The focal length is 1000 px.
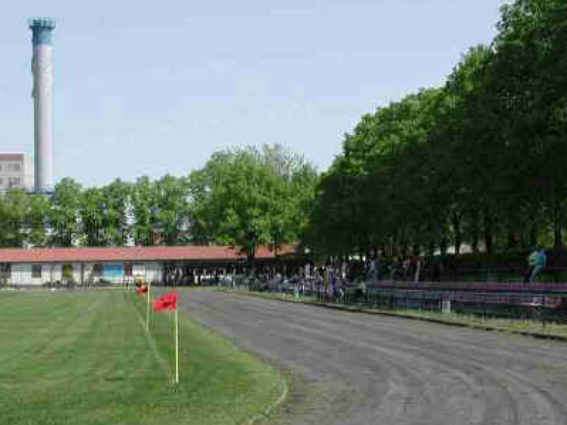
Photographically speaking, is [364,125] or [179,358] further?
[364,125]

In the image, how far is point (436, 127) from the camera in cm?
5965

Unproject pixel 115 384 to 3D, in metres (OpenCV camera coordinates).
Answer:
(-2.93, 3.01, 17.42)

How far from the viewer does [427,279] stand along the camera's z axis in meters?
57.2

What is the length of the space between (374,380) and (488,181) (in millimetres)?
31728

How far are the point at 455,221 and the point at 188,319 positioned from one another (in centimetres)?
2746

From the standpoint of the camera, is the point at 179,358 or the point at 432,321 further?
the point at 432,321

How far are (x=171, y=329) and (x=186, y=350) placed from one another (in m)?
8.89

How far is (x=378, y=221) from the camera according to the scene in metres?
73.4

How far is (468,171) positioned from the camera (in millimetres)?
50122

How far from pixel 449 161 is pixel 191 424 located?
136 ft

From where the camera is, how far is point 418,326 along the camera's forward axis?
112ft

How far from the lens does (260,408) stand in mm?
14223

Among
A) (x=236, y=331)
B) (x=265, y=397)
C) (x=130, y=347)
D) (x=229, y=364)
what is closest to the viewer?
(x=265, y=397)

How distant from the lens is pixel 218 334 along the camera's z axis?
31386 millimetres

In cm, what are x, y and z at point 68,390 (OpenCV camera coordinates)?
(-357, 295, 1654)

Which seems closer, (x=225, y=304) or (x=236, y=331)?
(x=236, y=331)

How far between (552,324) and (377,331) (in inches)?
207

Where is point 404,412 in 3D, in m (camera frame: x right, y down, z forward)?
(1.65, 2.73, 13.58)

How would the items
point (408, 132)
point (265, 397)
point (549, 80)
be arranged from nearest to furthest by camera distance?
point (265, 397) < point (549, 80) < point (408, 132)

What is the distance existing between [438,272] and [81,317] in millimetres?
20619

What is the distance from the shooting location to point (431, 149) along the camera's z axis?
58800 millimetres

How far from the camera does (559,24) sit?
4231 cm
